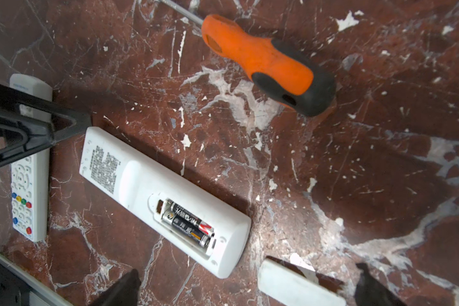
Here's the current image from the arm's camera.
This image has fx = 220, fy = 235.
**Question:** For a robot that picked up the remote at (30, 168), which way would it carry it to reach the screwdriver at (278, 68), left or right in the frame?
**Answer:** right

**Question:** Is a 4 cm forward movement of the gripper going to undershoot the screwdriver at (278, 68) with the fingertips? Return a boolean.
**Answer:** True

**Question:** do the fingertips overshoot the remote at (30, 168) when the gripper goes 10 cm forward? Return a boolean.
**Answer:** False

